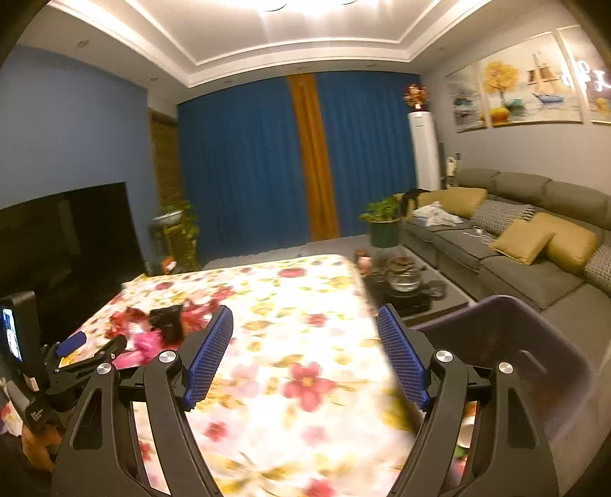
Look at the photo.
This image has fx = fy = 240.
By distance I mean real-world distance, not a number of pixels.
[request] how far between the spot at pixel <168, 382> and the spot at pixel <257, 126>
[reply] Approx. 330.0 centimeters.
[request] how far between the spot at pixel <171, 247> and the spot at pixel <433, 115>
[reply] Approx. 378.4 centimeters.
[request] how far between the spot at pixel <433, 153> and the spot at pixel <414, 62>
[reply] Approx. 134.7 centimeters.
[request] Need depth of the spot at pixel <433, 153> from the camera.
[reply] Approx. 263.5 centimeters.
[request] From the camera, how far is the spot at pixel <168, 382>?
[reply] Approx. 5.9 centimeters.
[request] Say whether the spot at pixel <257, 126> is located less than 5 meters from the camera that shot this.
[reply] Yes.
